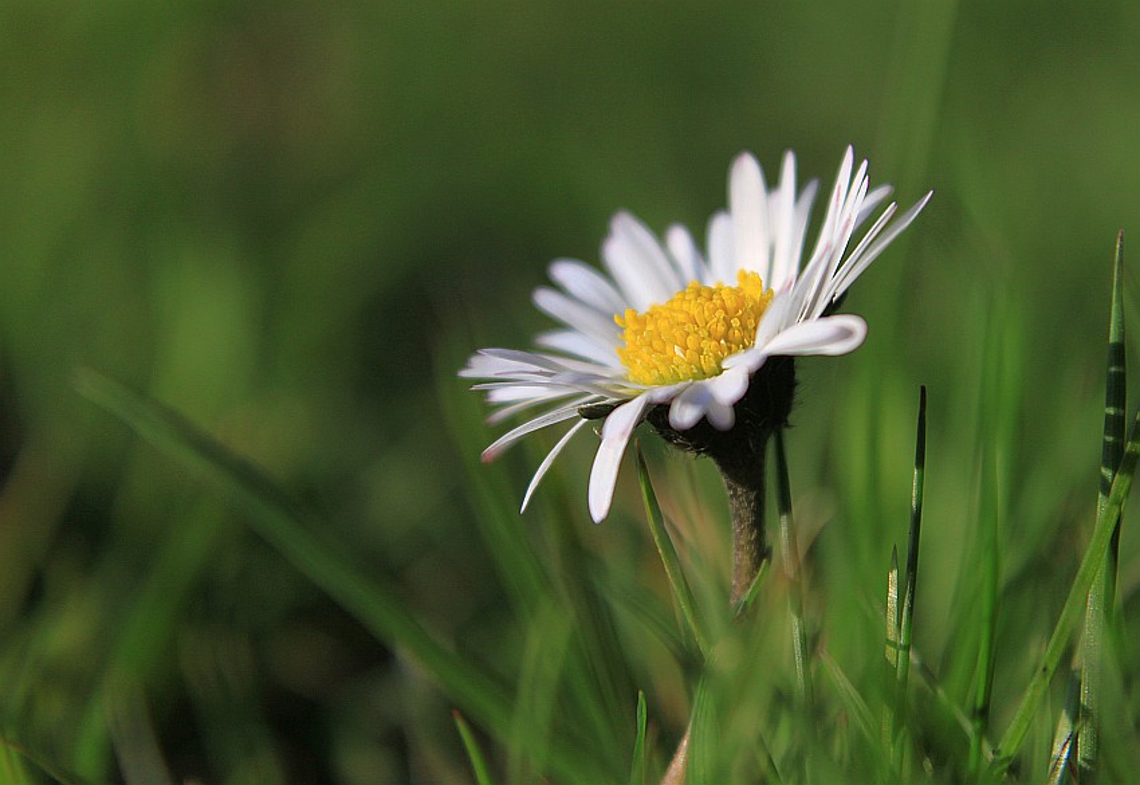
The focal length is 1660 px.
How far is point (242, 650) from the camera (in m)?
0.10
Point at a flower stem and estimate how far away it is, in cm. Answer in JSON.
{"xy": [746, 519], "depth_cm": 7.2}
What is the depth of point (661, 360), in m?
0.08
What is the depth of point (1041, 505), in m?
0.08
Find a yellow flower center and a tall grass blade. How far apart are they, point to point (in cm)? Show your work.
Yellow flower center: at (692, 330), depth ≈ 7.4 cm
Tall grass blade: at (1113, 549), depth ≈ 6.5 cm
Difference across the image ≈ 1.8 cm
Depth difference = 7.4 - 6.5 = 0.9 cm
Distance = sqrt(difference across the image^2 + depth difference^2) = sqrt(1.8^2 + 0.9^2) = 2.0 cm
